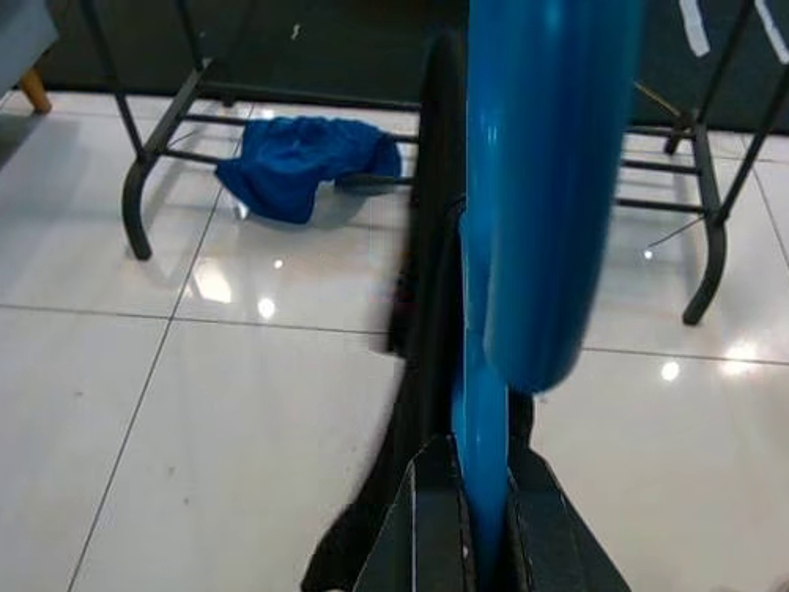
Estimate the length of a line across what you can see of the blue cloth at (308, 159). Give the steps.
True size ≈ 16.7 cm
Edge pixels: (308, 118), (308, 218)
Apparent size = 218 − 118 = 100 px
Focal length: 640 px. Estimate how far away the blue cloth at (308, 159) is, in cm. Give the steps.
Distance from the camera = focal length × true size / apparent size = 640 × 16.7 / 100 = 106.9 cm
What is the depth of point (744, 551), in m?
0.864
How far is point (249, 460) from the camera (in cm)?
92.2
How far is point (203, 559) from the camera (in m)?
0.838
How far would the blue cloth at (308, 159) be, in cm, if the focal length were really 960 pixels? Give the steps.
Distance from the camera = focal length × true size / apparent size = 960 × 16.7 / 100 = 160.3 cm
